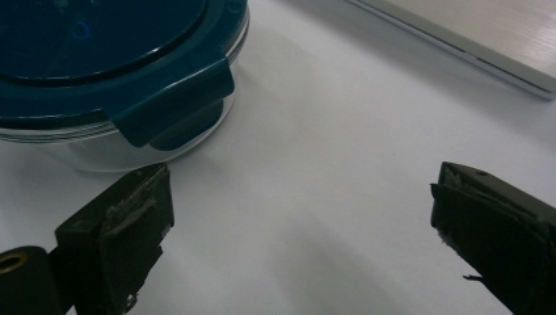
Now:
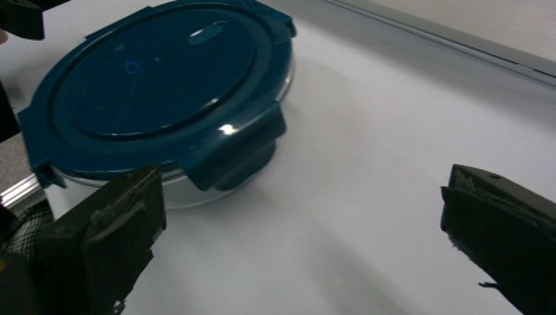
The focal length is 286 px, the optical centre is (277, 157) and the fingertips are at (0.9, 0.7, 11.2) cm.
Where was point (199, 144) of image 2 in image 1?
[133, 94]
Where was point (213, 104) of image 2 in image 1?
[153, 53]
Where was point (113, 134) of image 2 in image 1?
[36, 78]
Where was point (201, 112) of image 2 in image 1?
[139, 60]
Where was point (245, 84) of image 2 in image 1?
[192, 37]
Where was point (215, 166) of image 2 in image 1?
[149, 117]
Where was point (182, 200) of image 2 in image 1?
[117, 163]
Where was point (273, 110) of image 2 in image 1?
[220, 65]
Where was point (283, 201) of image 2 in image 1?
[232, 170]
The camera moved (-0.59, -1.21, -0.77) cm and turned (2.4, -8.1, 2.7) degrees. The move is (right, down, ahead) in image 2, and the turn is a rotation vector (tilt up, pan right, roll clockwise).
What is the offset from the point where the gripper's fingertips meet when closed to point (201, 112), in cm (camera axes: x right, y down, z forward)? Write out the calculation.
In image 1: (139, 60)
Lens distortion: small
With the camera's turn undone = (139, 60) rotated by (-2.4, 8.1, -2.7) degrees = (184, 83)
Parallax in y = 83 - 112 = -29 px
Pixels from centre = 83 - 157 = -74 px
Depth = (focal length · move down - pixels from centre · move ahead) / parallax = (286 · (-1.21) - (-74) · (-0.77)) / (-29) = (-346.06 - 56.98) / (-29) = -403.04 / (-29) = 13.9 cm
Right of the camera = (x - centre x) · depth / focal length = (201 - 277) · 13.9 / 286 = -3.7 cm
Down from the camera = (y - centre y) · depth / focal length = (112 - 157) · 13.9 / 286 = -2.2 cm
From the fingertips = (right, down, depth) - fingertips = (-3.7, -2.2, 13.9) - (0.9, 0.7, 11.2) = (-4.6, -2.9, 2.7) cm
Is that point where the fingertips would close? no
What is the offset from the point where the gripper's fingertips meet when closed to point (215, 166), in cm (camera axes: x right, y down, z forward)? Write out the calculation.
In image 1: (149, 117)
Lens distortion: small
With the camera's turn undone = (149, 117) rotated by (-2.4, 8.1, -2.7) degrees = (194, 136)
Parallax in y = 136 - 166 = -30 px
Pixels from centre = 136 - 157 = -21 px
Depth = (focal length · move down - pixels from centre · move ahead) / parallax = (286 · (-1.21) - (-21) · (-0.77)) / (-30) = (-346.06 - 16.17) / (-30) = -362.23 / (-30) = 12.1 cm
Right of the camera = (x - centre x) · depth / focal length = (215 - 277) · 12.1 / 286 = -2.6 cm
Down from the camera = (y - centre y) · depth / focal length = (166 - 157) · 12.1 / 286 = 0.4 cm
From the fingertips = (right, down, depth) - fingertips = (-2.6, 0.4, 12.1) - (0.9, 0.7, 11.2) = (-3.5, -0.3, 0.9) cm
Is that point where the fingertips would close? maybe
